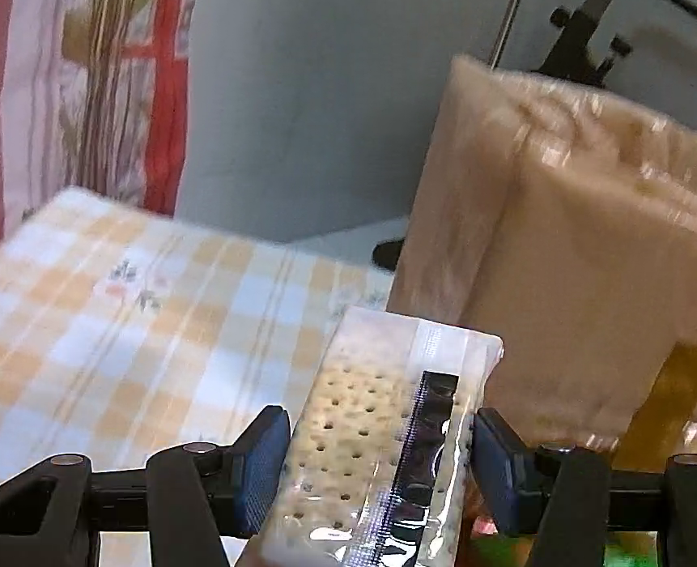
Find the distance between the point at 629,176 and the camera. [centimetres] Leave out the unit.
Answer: 20.3
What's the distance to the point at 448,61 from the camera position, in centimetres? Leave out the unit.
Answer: 156.5
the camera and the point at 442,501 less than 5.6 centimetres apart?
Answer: No.
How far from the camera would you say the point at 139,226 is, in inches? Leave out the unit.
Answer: 21.1
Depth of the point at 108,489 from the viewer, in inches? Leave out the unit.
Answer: 3.5
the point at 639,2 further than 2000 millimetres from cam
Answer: No.
